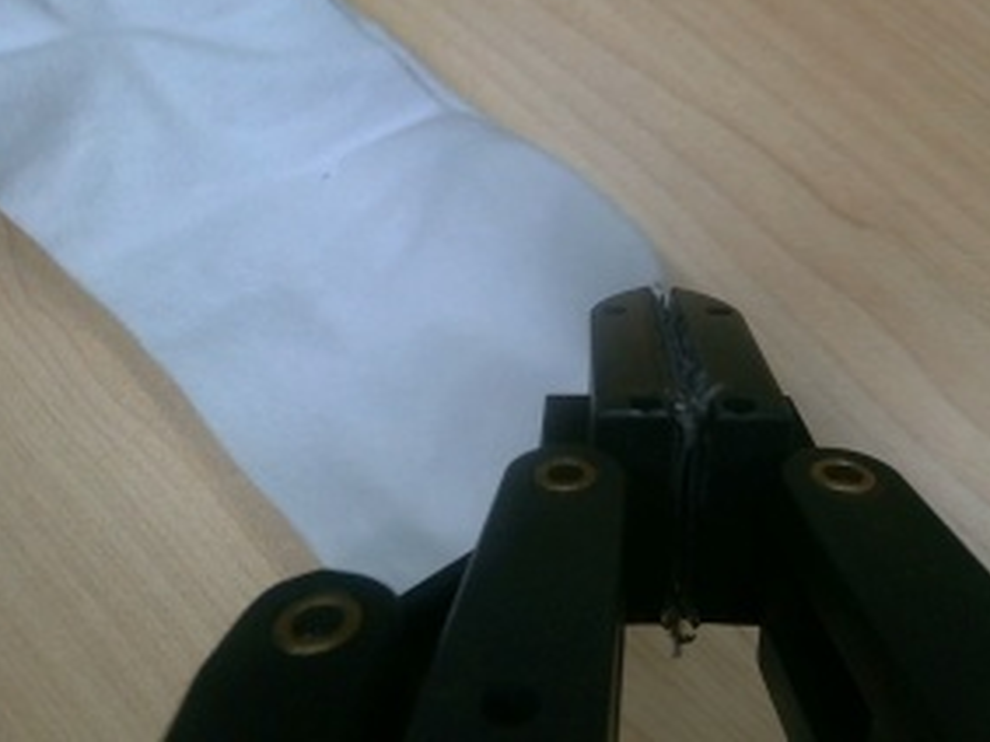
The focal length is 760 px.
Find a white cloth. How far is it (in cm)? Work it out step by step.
Pixel: (344, 253)
Edges: (122, 325), (373, 28)
Size in pixels = sqrt((373 - 122)^2 + (325 - 28)^2) = 389 px
Physical size ≈ 8.8 cm
Depth = focal length * physical size / size in pixels = 760 * 8.8 / 389 = 17.2 cm
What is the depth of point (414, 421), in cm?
15.7
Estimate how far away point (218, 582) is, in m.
0.148
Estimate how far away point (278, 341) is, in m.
0.161
